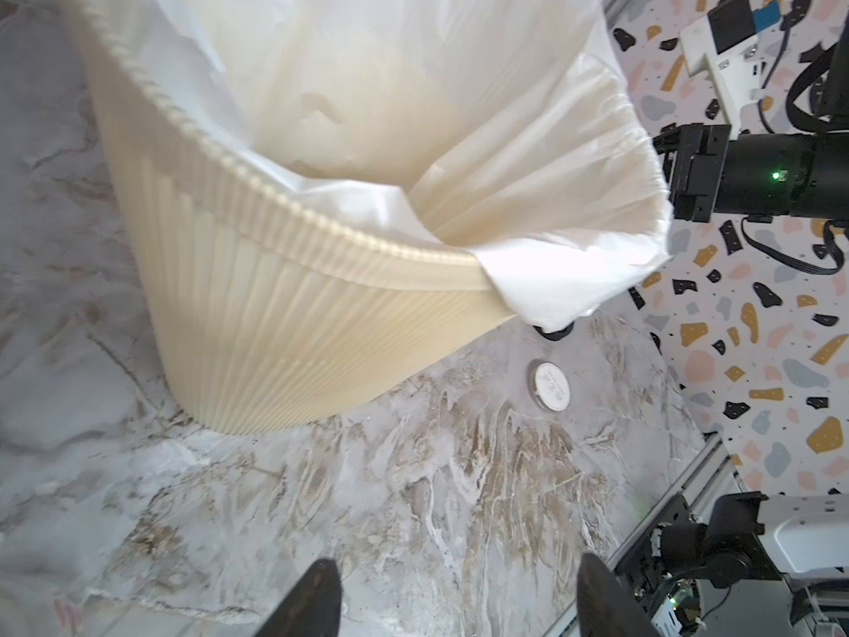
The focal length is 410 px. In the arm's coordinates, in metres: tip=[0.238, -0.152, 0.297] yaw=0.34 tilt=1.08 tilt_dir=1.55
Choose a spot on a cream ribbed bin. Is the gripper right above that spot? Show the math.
Cream ribbed bin: pixel (300, 311)
Spot straight below the gripper: (253, 584)
Offset right in the image ≈ -0.041 m (measured parallel to the ground, though from here the point appears right of the landing spot)
Offset up in the image ≈ 0.072 m
Image right, in the arm's axes = (cos(yaw), sin(yaw)) = (cos(0.34), sin(0.34)) = (0.943, 0.333)
Image up, in the arm's axes = (-sin(yaw), cos(yaw)) = (-0.333, 0.943)
Move = offset right * image right + offset up * image up = -0.041 * (0.943, 0.333) + 0.072 * (-0.333, 0.943) = (-0.063, 0.054) m
Target = tip + move = (0.238, -0.152) + (-0.063, 0.054) = (0.175, -0.098) m
Length of the move = sqrt((-0.063)^2 + 0.054^2) = 0.083 m
Lined up (within 0.02 m)? 0.083 >= 0.02, so no
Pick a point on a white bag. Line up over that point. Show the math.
White bag: pixel (421, 94)
Spot straight below the gripper: (253, 584)
Offset right in the image ≈ 0.022 m
Offset up in the image ≈ 0.319 m
Image right, in the arm's axes = (cos(yaw), sin(yaw)) = (cos(0.34), sin(0.34)) = (0.943, 0.333)
Image up, in the arm's axes = (-sin(yaw), cos(yaw)) = (-0.333, 0.943)
Move = offset right * image right + offset up * image up = 0.022 * (0.943, 0.333) + 0.319 * (-0.333, 0.943) = (-0.085, 0.308) m
Target = tip + move = (0.238, -0.152) + (-0.085, 0.308) = (0.153, 0.156) m
Length of the move = sqrt((-0.085)^2 + 0.308^2) = 0.320 m
Already lined up (within 0.02 m)? 0.320 >= 0.02, so no
